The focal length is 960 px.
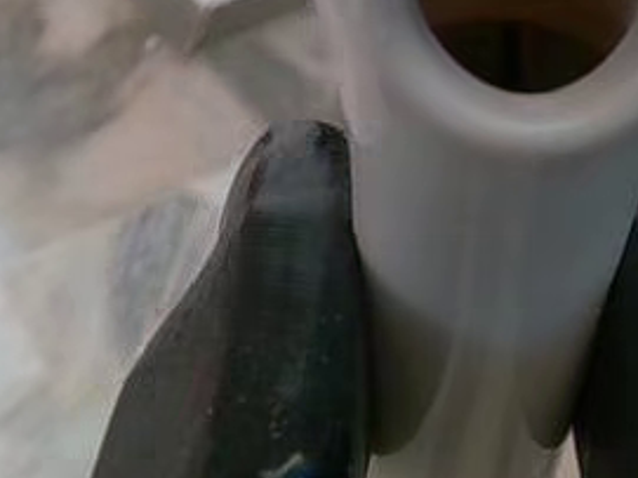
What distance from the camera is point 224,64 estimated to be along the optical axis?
1.06m

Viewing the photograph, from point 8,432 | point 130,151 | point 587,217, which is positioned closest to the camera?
point 587,217

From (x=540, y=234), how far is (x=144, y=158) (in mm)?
921

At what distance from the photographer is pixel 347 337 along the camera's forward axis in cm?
6.7

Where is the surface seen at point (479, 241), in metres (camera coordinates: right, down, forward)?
(0.011, 0.000, 0.064)

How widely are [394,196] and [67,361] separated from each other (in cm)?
82.5

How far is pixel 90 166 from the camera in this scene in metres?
0.94

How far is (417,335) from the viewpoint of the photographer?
7.3 centimetres

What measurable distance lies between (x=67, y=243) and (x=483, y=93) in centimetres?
86.8

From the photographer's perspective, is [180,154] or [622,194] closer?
[622,194]

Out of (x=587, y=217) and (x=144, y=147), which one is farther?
(x=144, y=147)

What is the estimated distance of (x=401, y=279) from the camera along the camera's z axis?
70 mm

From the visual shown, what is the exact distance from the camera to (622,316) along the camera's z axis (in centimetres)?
7.1

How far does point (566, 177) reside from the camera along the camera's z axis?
0.194 ft

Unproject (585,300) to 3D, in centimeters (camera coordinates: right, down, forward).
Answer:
(2.0, 0.4, 7.0)

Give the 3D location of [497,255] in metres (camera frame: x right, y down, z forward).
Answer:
(0.012, 0.001, 0.064)

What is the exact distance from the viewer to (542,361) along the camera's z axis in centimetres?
7.4

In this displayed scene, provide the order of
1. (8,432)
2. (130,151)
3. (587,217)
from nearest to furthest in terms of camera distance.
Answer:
(587,217) → (8,432) → (130,151)

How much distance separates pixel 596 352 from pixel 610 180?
0.070 feet

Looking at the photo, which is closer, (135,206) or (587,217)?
(587,217)

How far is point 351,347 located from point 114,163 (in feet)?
2.97

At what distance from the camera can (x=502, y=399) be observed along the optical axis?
0.08 m
